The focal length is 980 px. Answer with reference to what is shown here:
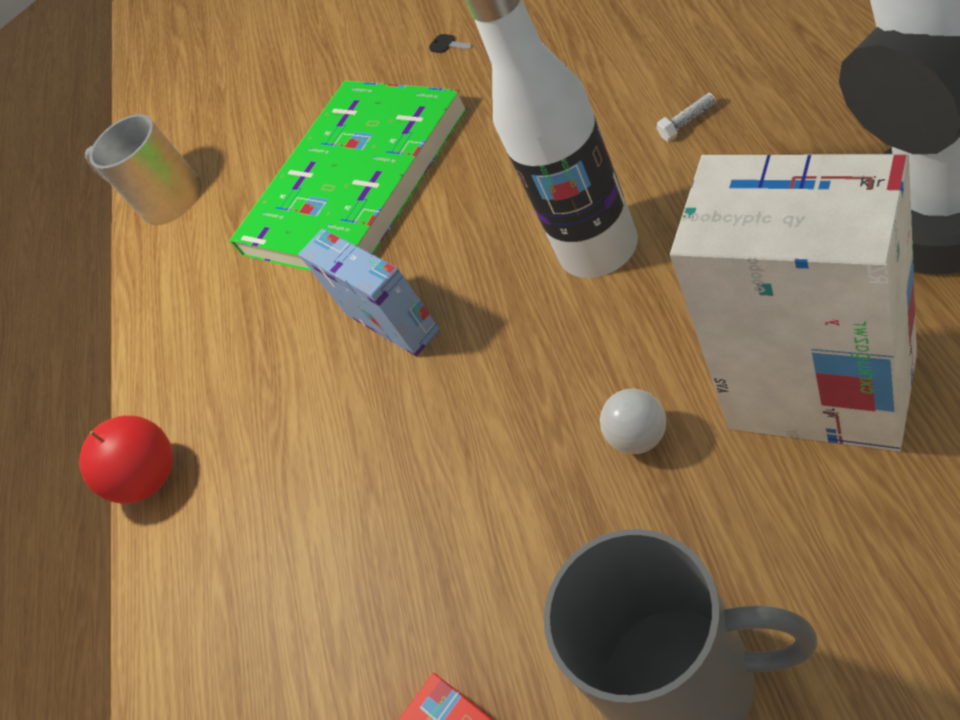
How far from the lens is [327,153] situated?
0.864 m

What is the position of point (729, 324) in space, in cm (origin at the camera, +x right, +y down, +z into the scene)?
(12.7, -1.8, 50.0)

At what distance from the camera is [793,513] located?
1.809ft

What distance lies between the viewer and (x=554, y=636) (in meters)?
0.456

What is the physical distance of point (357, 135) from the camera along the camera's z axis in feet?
2.829

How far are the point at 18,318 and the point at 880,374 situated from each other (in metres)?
2.294

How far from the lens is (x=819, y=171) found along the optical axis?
462 mm

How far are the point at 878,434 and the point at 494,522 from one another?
232 millimetres

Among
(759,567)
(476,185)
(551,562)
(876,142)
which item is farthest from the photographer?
(476,185)

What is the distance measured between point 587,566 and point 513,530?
13.6 centimetres

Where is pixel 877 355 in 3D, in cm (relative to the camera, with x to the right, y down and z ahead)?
(19.4, -0.2, 47.9)

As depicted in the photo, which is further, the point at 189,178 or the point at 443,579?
the point at 189,178

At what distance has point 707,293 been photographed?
0.484m

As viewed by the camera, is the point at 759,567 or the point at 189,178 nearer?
the point at 759,567

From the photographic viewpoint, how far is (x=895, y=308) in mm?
462

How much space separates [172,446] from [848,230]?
531mm

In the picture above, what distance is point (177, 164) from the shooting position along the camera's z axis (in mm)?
911
